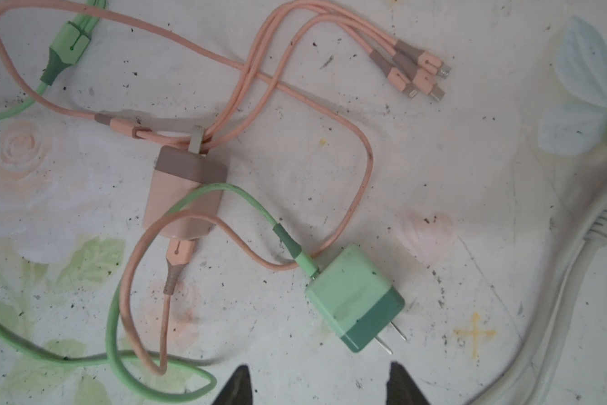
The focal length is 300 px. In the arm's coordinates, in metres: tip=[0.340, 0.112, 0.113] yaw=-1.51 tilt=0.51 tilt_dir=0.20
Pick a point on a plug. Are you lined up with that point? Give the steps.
Plug: at (353, 296)
Where the gripper would land: (326, 308)
Offset right in the picture ~ 0.015 m
Offset up in the picture ~ 0.007 m
Picture right, in the arm's axes = (cos(yaw), sin(yaw)) = (cos(-1.51), sin(-1.51)) = (0.061, -0.998)
Picture up, in the arm's axes = (-sin(yaw), cos(yaw)) = (0.998, 0.061)
Move = offset right * picture right + offset up * picture up = 0.015 * (0.061, -0.998) + 0.007 * (0.998, 0.061) = (0.008, -0.015) m
Goal = tip + move = (0.340, 0.112) + (0.008, -0.015) = (0.348, 0.097) m
Distance to move = sqrt(0.008**2 + (-0.015)**2) = 0.017 m
Lined up (within 0.02 m)? 0.017 < 0.02, so yes
